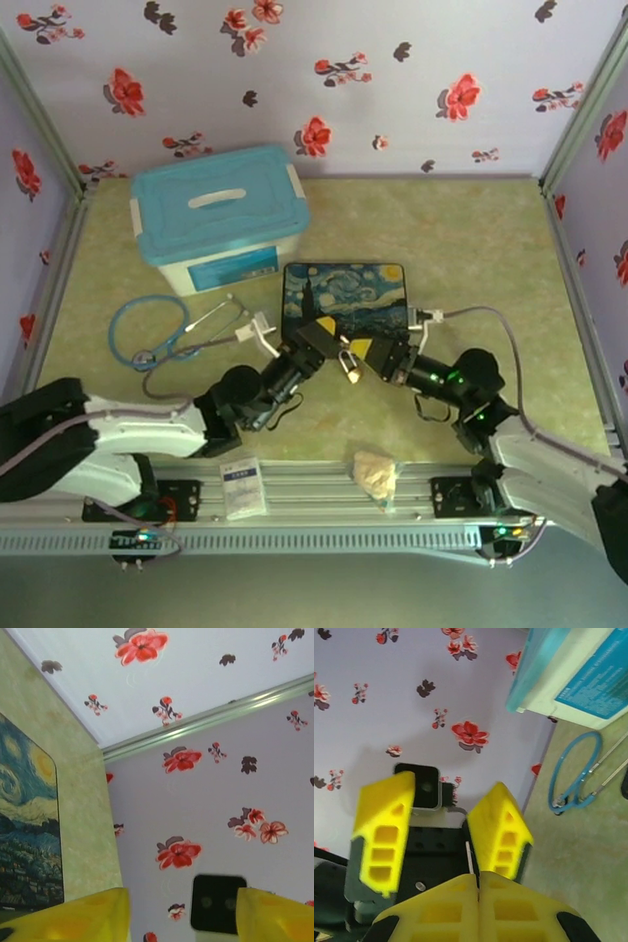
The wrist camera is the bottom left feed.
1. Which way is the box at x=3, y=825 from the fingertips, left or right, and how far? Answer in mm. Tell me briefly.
For the box at x=3, y=825: 140 millimeters to the left.
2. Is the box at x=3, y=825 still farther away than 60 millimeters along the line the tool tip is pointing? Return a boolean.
True
